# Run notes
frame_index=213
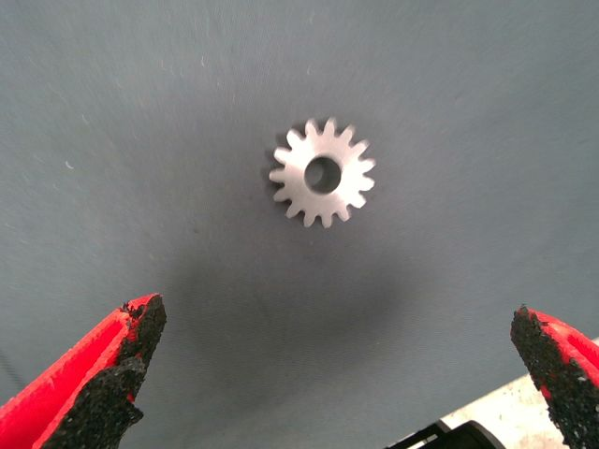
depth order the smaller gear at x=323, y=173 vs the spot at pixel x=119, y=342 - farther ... the smaller gear at x=323, y=173
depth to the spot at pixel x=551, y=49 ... 19.0 centimetres
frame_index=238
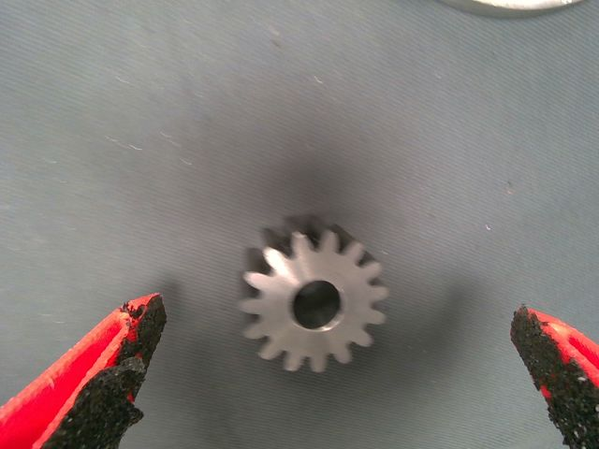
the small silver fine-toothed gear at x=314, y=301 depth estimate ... 11.7 centimetres
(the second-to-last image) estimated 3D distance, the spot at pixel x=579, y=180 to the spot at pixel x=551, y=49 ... 7.8 centimetres
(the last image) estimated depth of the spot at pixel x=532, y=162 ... 13.8 centimetres
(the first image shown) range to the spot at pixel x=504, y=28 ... 18.1 centimetres
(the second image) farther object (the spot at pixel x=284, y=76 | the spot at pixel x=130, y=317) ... the spot at pixel x=284, y=76
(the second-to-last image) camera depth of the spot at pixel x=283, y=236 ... 17.7 centimetres
